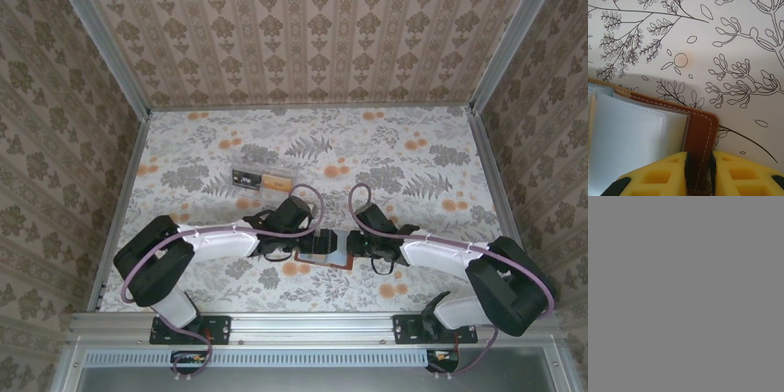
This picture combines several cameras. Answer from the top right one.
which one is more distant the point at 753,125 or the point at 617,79 Of the point at 753,125 and the point at 617,79, the one sitting further away is the point at 617,79.
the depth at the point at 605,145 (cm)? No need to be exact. From where the picture was taken, the point at 605,145 is about 10 cm away.
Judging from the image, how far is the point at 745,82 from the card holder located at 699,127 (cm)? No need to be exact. The segment joining the point at 745,82 and the card holder located at 699,127 has a length of 4 cm.
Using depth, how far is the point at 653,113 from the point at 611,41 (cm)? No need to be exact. A straight line from the point at 653,113 to the point at 611,41 would be 7 cm long.
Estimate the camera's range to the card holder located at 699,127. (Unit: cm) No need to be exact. The camera sees the card holder located at 699,127 at a depth of 9 cm.
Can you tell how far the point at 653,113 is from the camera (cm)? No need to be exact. In this image, the depth of the point at 653,113 is roughly 9 cm.
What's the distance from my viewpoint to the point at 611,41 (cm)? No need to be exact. Along the camera's viewing axis, the point at 611,41 is 12 cm out.
